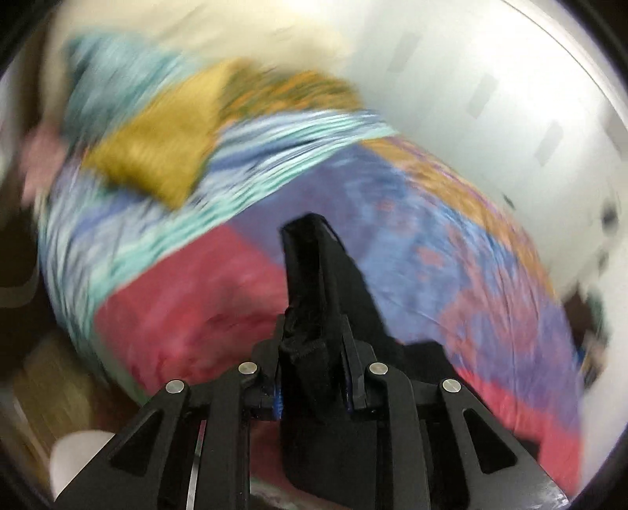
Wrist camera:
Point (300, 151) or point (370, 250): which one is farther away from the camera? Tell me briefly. Point (300, 151) is more distant.
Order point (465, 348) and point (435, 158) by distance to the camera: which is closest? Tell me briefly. Point (465, 348), it seems.
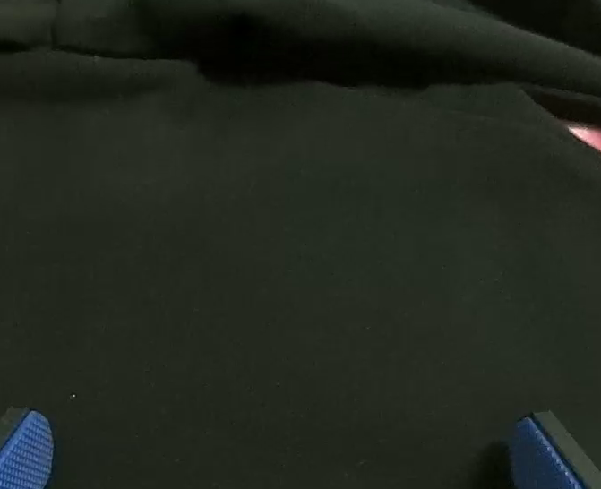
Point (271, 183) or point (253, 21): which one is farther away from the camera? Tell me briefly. Point (253, 21) is more distant.
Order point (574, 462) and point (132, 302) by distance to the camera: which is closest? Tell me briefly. Point (574, 462), it seems.
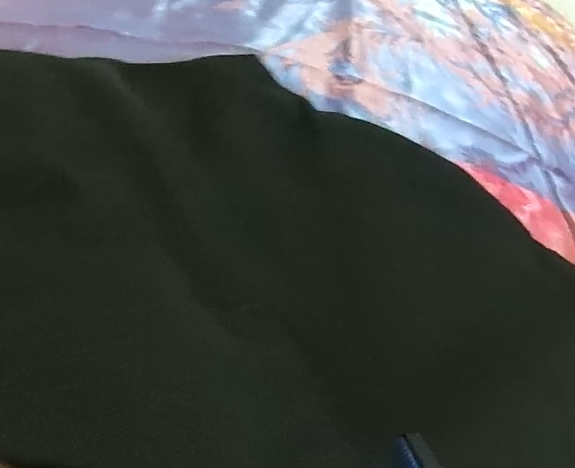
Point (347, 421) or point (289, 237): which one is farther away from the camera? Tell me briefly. Point (289, 237) is more distant.
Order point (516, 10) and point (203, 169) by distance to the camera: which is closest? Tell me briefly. Point (203, 169), it seems.
